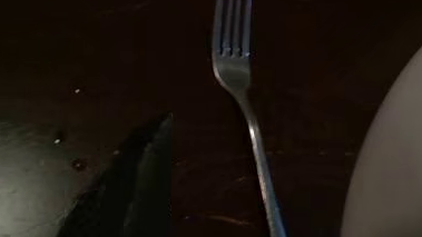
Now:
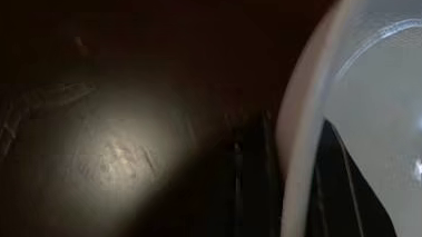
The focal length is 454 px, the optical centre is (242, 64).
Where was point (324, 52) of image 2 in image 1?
moved
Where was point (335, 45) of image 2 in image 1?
moved
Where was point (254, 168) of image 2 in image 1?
on the gripper
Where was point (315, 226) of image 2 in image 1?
on the gripper
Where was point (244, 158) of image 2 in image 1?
on the gripper
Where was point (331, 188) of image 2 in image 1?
on the gripper
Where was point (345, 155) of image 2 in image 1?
on the gripper
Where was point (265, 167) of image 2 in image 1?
on the gripper
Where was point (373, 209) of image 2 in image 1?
on the gripper
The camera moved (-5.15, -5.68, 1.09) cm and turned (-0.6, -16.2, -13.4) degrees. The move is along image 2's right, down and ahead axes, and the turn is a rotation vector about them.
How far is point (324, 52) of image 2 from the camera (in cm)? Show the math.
In image 1: it moved, so can't triangulate
Depth ≈ 7.2 cm
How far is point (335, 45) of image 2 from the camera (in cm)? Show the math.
In image 1: it moved, so can't triangulate
Depth ≈ 7.2 cm
